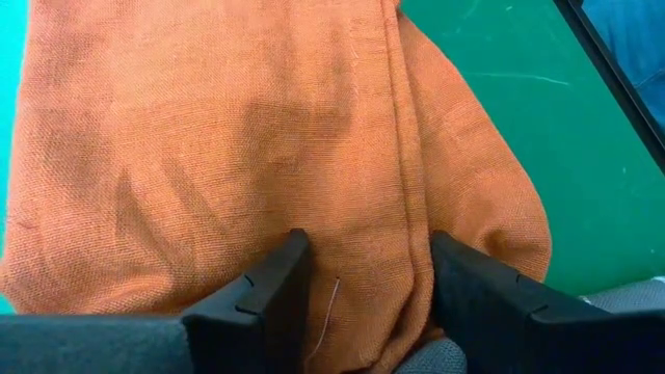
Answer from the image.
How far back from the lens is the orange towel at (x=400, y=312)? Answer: 0.102m
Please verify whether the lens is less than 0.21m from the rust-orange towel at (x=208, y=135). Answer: yes
